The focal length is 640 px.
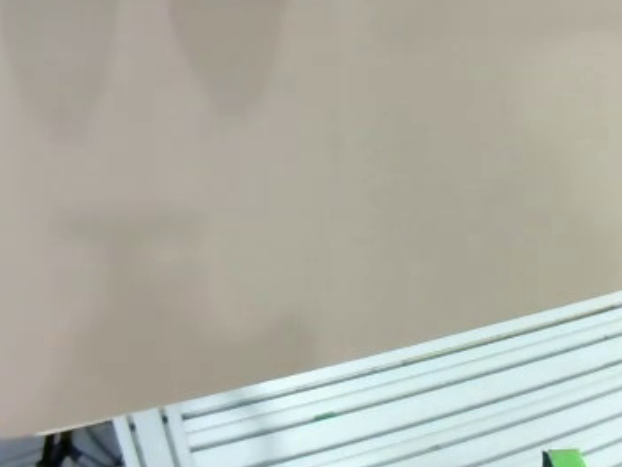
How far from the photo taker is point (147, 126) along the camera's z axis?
1.307 ft

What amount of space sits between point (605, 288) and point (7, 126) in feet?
1.463

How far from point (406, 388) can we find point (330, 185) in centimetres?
24.6

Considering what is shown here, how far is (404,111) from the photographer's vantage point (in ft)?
1.406

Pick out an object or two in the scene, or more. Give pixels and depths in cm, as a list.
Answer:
- white slatted panel (531, 379): 59.9 cm
- tan bench (372, 168): 42.5 cm

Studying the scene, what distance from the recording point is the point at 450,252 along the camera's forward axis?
0.435 metres

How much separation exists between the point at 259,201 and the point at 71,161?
12.5 centimetres

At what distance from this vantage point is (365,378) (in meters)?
0.570

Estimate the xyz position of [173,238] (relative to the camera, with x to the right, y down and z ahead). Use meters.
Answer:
(-0.087, 0.002, 0.402)

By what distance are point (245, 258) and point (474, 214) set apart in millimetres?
161

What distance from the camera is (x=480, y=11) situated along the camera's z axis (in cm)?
43.9

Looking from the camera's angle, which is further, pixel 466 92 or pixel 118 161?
pixel 466 92

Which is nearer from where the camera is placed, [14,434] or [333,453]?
[14,434]

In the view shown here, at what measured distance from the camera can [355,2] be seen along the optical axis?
422mm

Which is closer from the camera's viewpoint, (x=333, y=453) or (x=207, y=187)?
(x=207, y=187)

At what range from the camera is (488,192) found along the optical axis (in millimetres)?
440

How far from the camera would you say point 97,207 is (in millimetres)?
393

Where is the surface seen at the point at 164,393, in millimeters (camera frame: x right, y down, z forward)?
(-96, 102, 401)
